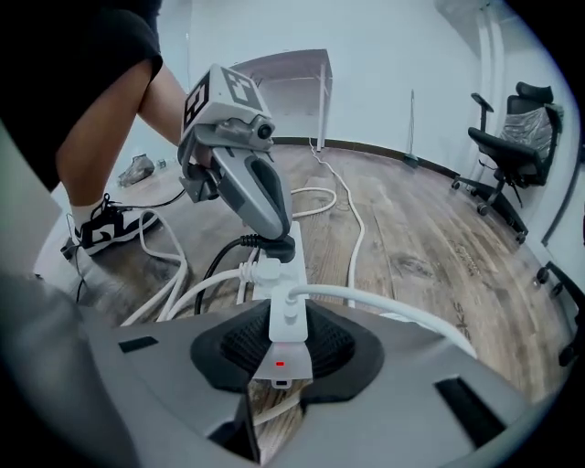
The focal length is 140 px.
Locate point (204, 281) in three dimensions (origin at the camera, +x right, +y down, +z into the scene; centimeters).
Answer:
(-9.2, 5.4, 13.0)

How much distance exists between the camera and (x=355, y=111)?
1060mm

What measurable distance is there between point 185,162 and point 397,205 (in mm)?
505

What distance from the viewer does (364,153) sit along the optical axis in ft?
4.149

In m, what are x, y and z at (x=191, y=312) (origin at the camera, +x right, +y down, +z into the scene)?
(-0.127, 0.104, 0.141)

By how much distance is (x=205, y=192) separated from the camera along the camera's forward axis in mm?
162

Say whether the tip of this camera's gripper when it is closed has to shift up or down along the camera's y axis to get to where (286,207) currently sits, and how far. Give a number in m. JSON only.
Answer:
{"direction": "up", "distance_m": 0.080}

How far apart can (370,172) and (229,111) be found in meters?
0.749

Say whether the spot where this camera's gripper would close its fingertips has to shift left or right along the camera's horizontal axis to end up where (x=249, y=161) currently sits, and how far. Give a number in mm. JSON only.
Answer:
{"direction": "left", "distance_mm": 38}

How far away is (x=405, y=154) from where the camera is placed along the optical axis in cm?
108.3

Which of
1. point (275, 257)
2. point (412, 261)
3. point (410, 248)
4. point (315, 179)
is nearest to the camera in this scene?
point (275, 257)

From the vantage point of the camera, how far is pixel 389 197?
0.400 metres

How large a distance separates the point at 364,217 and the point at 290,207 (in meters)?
0.228

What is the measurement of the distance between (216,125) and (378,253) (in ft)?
0.970

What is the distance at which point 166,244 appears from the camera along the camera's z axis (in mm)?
236

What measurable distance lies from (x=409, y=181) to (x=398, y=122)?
3.400 ft

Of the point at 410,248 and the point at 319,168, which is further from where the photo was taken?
the point at 319,168

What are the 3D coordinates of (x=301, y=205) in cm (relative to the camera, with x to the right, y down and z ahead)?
(2.9, -6.7, 34.6)

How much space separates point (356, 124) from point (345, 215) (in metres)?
1.476

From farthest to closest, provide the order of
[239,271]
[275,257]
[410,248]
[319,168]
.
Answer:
1. [319,168]
2. [410,248]
3. [275,257]
4. [239,271]

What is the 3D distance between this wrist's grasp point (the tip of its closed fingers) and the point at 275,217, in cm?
7.4

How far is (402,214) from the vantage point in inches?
12.60

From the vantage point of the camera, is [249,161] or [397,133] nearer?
[249,161]

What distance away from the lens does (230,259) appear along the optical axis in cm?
21.5

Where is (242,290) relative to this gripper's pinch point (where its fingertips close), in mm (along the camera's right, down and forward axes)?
(-53, 22, 56)

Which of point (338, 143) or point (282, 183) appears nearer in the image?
point (282, 183)

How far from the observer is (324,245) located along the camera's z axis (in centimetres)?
23.5
